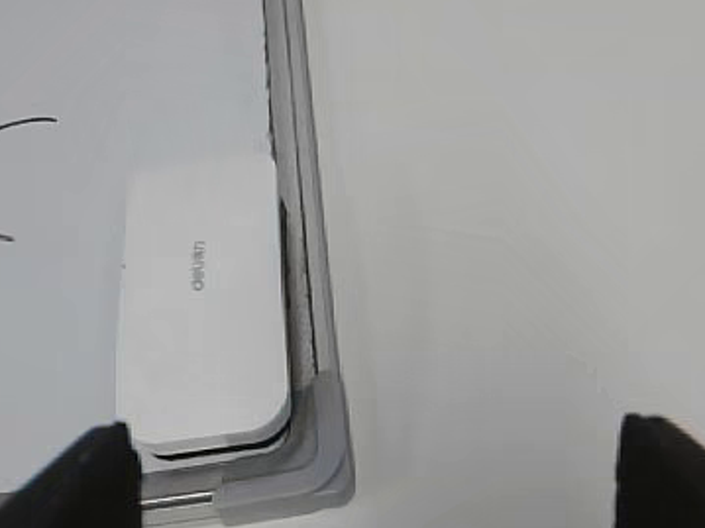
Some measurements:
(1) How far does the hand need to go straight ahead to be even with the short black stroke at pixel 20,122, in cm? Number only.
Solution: 35.2
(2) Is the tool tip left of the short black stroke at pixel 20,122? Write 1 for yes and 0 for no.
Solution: 0
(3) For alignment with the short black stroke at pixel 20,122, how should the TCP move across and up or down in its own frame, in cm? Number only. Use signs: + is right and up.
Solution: [-15.9, -4.6]
